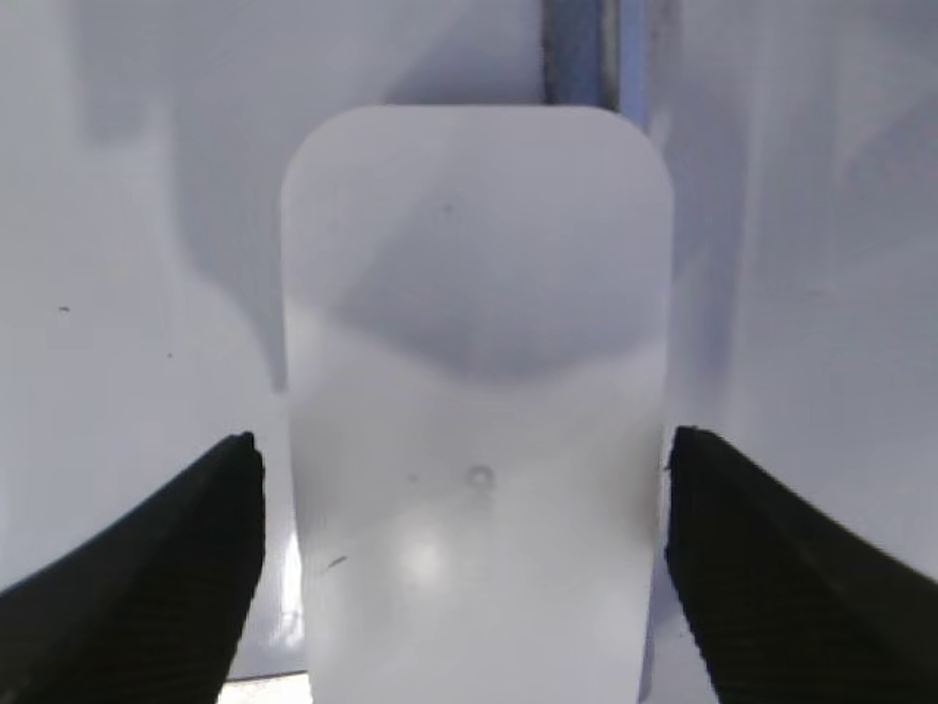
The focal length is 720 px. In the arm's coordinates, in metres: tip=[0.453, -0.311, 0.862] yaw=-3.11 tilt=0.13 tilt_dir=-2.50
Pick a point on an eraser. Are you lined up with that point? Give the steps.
Eraser: at (475, 380)
Where the gripper would land: (465, 475)
Error right in the image ≈ 0.003 m
Error up in the image ≈ 0.017 m
Image right, in the arm's axes = (cos(yaw), sin(yaw)) = (cos(-3.11), sin(-3.11)) = (-1.000, -0.032)
Image up, in the arm's axes = (-sin(yaw), cos(yaw)) = (0.032, -1.000)
Move = error right × image right + error up × image up = 0.003 × (-1.000, -0.032) + 0.017 × (0.032, -1.000) = (-0.002, -0.017) m
Goal = tip + move = (0.453, -0.311) + (-0.002, -0.017) = (0.451, -0.328) m
Distance to move = √((-0.002)² + (-0.017)²) = 0.017 m
Lined up (within 0.02 m)? 0.017 < 0.02, so yes
